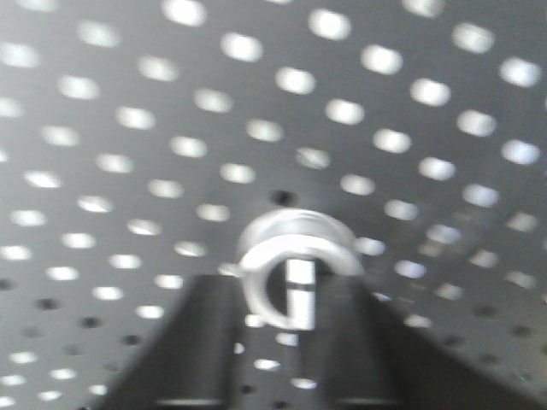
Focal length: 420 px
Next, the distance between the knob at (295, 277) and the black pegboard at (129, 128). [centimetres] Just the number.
6.5
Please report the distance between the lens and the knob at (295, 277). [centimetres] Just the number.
12.0
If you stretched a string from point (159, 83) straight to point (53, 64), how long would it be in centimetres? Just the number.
2.8
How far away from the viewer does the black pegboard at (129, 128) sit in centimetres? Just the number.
12.5
